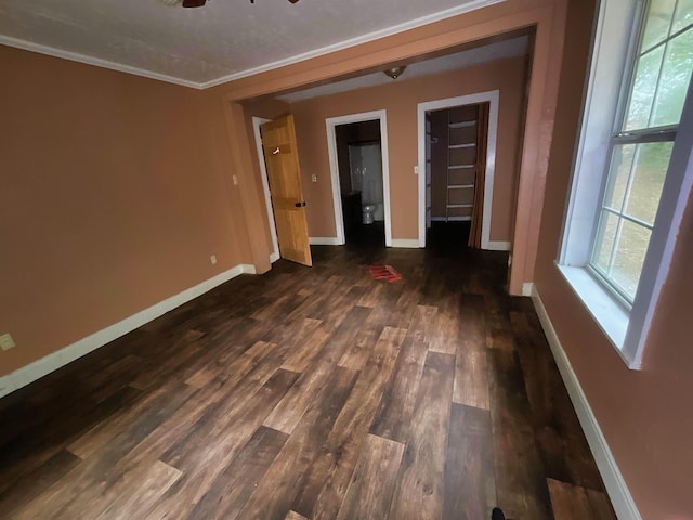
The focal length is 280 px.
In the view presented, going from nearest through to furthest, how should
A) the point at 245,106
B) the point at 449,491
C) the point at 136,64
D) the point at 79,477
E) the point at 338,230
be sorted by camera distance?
the point at 449,491 < the point at 79,477 < the point at 136,64 < the point at 245,106 < the point at 338,230

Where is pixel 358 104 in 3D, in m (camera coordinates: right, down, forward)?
(0.19, -2.38, 4.26)

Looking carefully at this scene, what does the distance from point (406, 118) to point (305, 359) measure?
3.62 metres

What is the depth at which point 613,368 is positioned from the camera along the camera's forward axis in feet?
3.87

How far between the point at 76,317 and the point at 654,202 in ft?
13.0

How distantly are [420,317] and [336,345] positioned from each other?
82 cm

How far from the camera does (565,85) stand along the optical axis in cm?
202

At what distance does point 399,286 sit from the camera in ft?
10.5

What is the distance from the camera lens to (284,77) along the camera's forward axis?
2938mm

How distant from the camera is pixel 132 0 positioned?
68.5 inches

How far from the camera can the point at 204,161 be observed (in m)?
3.50

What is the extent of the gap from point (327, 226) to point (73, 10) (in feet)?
12.4

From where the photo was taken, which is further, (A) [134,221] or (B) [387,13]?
(A) [134,221]

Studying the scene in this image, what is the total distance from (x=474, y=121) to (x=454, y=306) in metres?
4.62

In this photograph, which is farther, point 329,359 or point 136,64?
point 136,64

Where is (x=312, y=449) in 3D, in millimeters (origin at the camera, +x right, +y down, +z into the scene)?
(-177, 980, 1445)

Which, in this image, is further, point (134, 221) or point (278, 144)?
point (278, 144)

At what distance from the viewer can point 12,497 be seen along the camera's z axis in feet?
4.47

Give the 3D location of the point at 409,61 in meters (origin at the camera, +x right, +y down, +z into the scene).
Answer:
(0.57, -1.78, 2.50)

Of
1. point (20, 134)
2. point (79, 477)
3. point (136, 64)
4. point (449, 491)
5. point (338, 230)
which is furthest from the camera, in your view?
point (338, 230)

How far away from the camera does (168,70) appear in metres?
2.88

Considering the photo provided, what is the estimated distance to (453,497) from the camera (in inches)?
46.6

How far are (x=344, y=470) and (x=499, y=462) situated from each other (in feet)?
2.39
